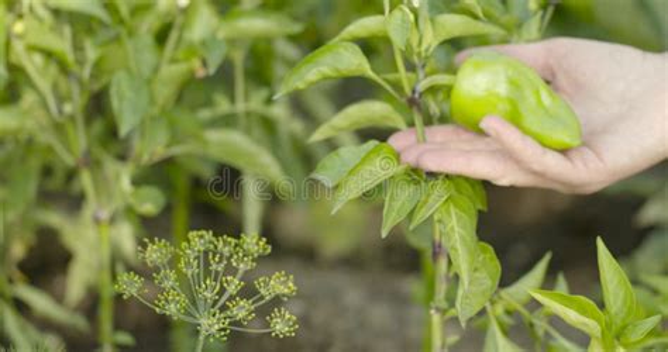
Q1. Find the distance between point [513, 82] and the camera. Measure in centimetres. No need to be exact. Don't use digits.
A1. one hundred centimetres

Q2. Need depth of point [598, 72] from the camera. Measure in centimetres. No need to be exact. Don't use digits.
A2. one hundred twelve centimetres

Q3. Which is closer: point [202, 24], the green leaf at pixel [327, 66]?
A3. the green leaf at pixel [327, 66]

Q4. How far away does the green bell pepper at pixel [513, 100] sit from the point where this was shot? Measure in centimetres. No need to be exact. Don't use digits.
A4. one hundred centimetres

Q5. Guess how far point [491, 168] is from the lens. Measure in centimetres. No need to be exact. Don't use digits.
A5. ninety-eight centimetres

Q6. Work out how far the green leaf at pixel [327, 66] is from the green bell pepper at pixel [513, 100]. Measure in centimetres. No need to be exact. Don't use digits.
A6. twelve centimetres

